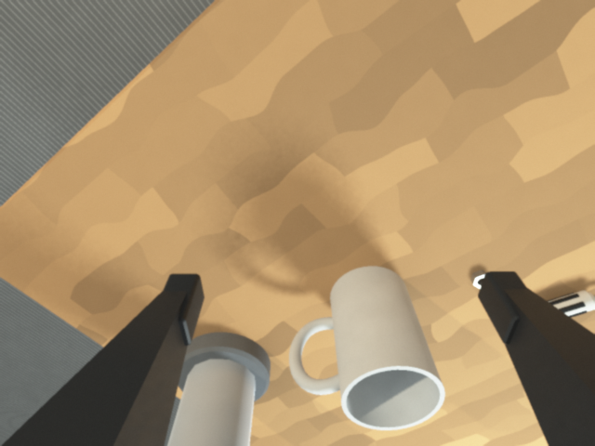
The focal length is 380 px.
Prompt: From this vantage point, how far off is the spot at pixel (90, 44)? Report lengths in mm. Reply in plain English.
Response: The camera is separated from the spot at pixel (90, 44) by 828mm.

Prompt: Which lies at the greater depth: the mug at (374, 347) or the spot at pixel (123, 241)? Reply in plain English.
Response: Given the mug at (374, 347) and the spot at pixel (123, 241), the farther one from the lens is the spot at pixel (123, 241).

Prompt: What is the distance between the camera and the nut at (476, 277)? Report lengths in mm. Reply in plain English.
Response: From the viewpoint of this photo, the nut at (476, 277) is 314mm away.

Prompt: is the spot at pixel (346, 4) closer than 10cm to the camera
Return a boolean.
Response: False

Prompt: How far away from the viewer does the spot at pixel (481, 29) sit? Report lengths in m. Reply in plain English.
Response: The distance between the lens and the spot at pixel (481, 29) is 0.226m.

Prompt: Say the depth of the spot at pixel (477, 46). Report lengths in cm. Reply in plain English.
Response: From the viewpoint of this photo, the spot at pixel (477, 46) is 23.1cm away.

